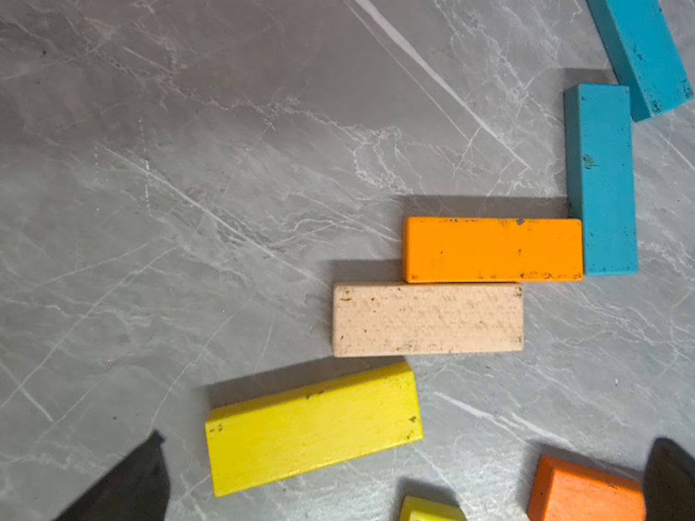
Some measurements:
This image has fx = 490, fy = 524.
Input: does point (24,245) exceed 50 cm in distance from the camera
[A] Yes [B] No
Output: [B] No
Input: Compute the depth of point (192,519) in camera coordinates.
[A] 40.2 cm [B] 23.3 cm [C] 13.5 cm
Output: [B] 23.3 cm
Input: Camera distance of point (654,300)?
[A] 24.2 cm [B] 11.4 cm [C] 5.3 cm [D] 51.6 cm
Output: [A] 24.2 cm
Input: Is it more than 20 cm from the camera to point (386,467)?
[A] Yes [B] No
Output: [A] Yes
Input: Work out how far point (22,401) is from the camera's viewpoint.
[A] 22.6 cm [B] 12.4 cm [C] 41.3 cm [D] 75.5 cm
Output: [A] 22.6 cm
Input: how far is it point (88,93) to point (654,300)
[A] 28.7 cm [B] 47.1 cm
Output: [A] 28.7 cm
